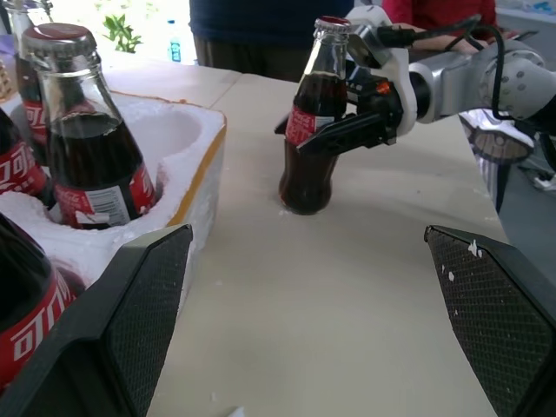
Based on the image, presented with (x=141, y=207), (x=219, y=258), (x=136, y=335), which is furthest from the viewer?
(x=219, y=258)

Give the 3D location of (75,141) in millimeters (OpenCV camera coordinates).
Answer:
(-100, -34, 169)

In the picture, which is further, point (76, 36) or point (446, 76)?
point (446, 76)

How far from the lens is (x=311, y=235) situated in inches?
13.06

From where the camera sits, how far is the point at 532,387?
61 mm

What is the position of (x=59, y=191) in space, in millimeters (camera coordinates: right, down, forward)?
(-115, -10, 180)

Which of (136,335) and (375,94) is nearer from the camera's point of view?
(136,335)

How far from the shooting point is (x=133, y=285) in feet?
0.21

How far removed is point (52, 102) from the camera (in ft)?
0.53

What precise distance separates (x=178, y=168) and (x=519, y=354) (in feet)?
0.67

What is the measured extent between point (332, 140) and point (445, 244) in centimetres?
20.9

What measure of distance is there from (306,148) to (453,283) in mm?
223

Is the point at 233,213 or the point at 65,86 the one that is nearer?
the point at 65,86

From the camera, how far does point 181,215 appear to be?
0.661 ft

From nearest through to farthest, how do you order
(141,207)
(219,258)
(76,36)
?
(76,36) → (141,207) → (219,258)

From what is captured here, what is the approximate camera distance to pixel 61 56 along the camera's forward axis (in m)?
0.15

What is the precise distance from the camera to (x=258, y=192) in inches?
14.74

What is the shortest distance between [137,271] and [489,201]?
0.44 meters

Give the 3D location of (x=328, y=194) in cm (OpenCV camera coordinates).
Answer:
(5.2, -1.6, 34.7)

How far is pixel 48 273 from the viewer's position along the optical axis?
5.34 inches

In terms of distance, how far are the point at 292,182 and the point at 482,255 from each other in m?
0.26

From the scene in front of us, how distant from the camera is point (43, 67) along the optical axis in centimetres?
15.1

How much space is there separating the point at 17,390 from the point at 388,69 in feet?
1.09
